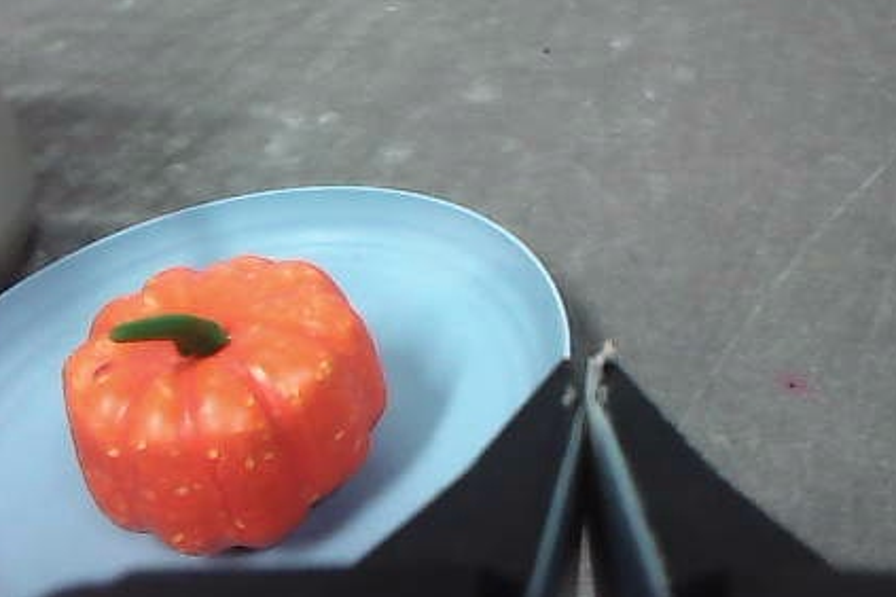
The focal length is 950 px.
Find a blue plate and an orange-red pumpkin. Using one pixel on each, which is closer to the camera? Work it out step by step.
Blue plate: at (464, 278), depth ≈ 33.7 cm
Orange-red pumpkin: at (223, 399), depth ≈ 23.1 cm
Depths: 23.1 < 33.7
Closer to the camera: orange-red pumpkin
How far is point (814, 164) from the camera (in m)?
0.399
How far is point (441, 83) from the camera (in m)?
0.488
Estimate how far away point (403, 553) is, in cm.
8.0
